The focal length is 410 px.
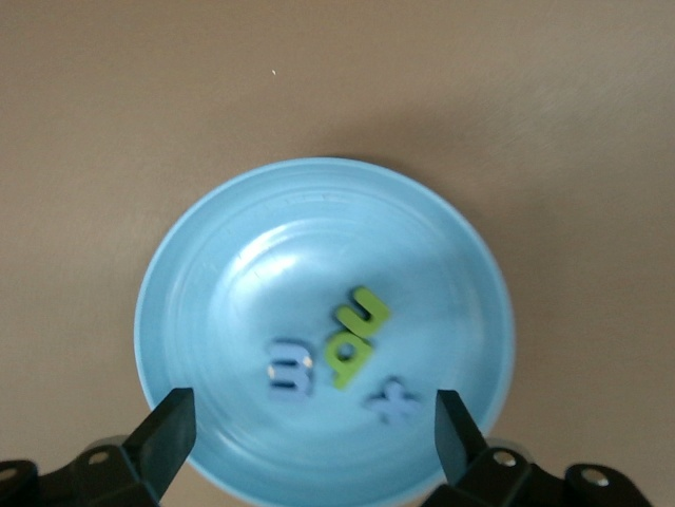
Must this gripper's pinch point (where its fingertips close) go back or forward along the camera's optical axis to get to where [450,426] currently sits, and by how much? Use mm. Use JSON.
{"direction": "back", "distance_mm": 38}

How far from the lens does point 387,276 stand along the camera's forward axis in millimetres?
231

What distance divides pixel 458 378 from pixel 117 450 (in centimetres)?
18.2

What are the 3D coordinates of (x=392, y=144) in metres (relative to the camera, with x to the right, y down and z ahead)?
(0.029, -0.063, 0.225)

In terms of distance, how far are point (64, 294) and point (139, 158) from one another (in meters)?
0.092

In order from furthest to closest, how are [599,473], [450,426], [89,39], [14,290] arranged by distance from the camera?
1. [14,290]
2. [89,39]
3. [450,426]
4. [599,473]

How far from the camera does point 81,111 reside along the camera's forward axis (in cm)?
22.1

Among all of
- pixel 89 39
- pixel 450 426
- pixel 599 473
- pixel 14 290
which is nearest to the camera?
pixel 599 473

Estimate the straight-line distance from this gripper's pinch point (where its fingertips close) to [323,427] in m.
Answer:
0.092

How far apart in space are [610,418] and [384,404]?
0.143 metres

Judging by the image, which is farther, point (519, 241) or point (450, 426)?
point (519, 241)

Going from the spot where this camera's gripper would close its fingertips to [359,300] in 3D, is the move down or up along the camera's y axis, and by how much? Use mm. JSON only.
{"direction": "up", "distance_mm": 39}

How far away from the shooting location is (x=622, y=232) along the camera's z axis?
0.232 meters

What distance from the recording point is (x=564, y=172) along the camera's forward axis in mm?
227

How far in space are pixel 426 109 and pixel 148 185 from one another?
160 mm

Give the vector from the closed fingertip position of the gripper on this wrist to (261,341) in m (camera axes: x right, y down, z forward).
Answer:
(-0.036, -0.014, 0.073)

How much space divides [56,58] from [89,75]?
0.018 metres

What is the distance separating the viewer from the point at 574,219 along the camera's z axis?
23.1 centimetres

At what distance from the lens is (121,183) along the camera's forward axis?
0.228 metres

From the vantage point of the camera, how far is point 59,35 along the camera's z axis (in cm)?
21.5

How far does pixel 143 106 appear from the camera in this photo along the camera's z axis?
0.221 meters

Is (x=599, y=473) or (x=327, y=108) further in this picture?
(x=327, y=108)

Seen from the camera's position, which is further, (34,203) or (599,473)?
(34,203)

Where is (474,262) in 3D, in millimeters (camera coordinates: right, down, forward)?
(69, 2, 213)

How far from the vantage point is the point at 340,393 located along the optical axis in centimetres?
24.3

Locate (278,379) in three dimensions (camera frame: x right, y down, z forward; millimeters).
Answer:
(-37, 72, 241)

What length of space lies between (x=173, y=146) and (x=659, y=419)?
1.091 feet
